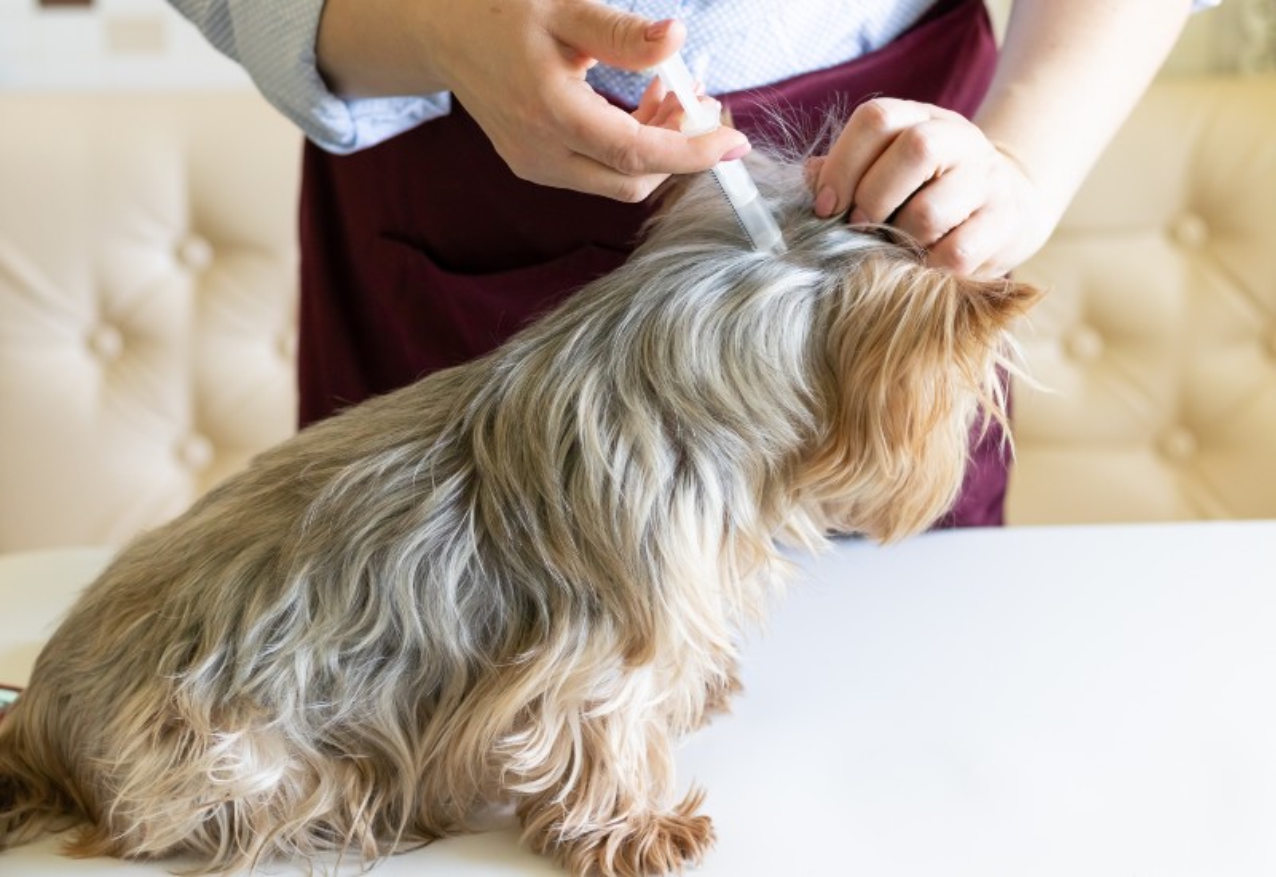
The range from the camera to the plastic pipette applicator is 721 millimeters.
